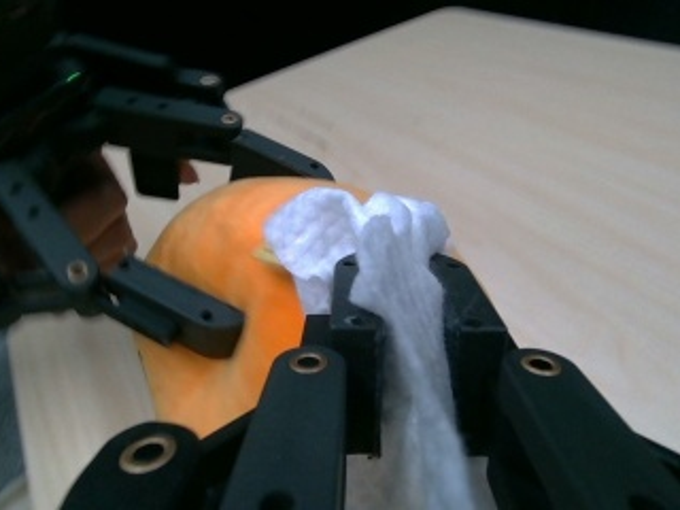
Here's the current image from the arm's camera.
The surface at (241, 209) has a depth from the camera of 129 millimeters.
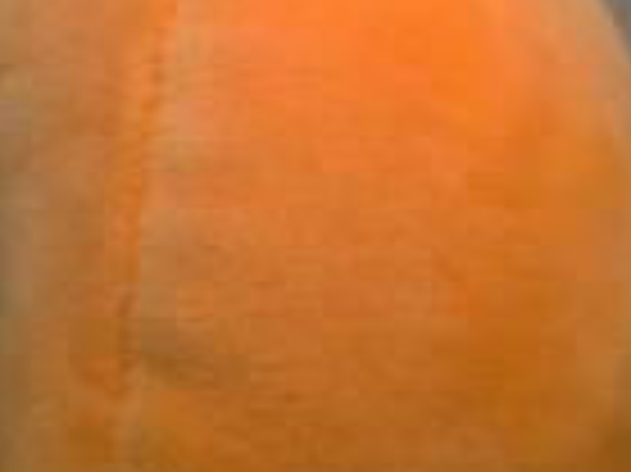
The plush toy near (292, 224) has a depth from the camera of 73 millimeters.
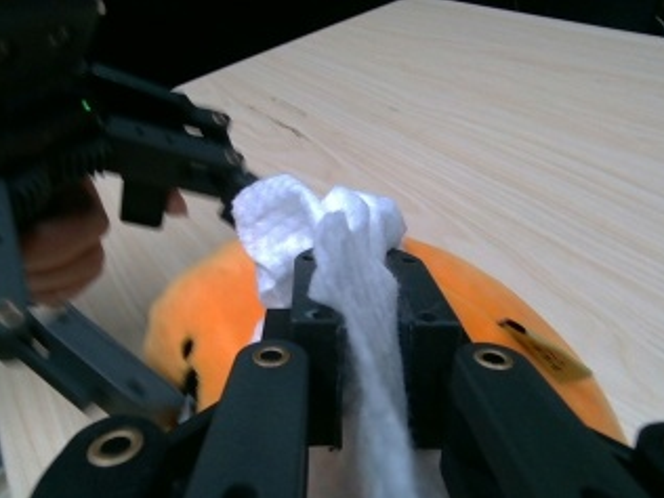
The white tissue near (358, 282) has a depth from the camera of 85 millimeters.
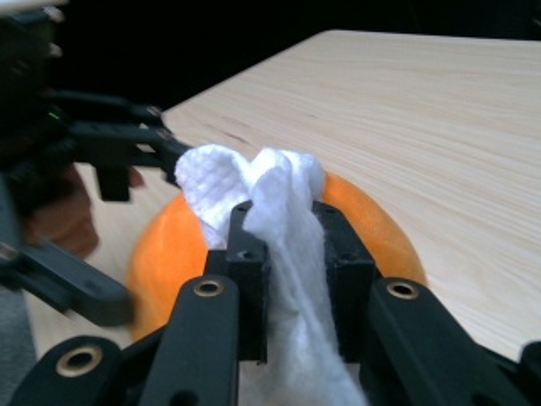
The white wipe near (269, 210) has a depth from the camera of 85 millimeters.
